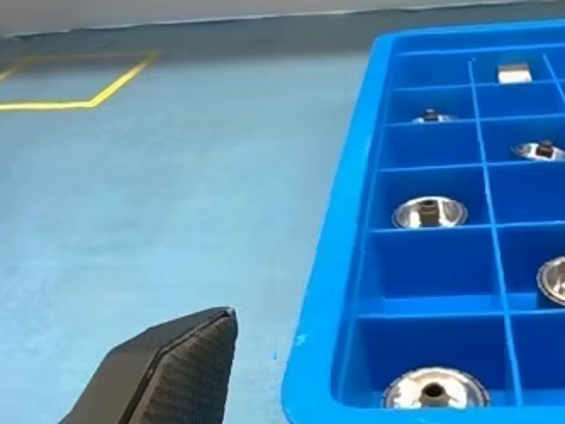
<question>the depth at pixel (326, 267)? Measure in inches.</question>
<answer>8.6 inches.</answer>
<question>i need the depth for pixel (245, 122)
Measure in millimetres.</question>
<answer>499 millimetres.</answer>
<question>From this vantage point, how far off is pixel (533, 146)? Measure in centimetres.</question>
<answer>32.0 centimetres.</answer>
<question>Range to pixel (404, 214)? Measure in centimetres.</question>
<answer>28.8 centimetres.</answer>
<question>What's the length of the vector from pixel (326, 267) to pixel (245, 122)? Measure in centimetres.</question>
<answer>29.6 centimetres.</answer>
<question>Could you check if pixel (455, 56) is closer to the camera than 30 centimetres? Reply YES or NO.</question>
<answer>NO.</answer>
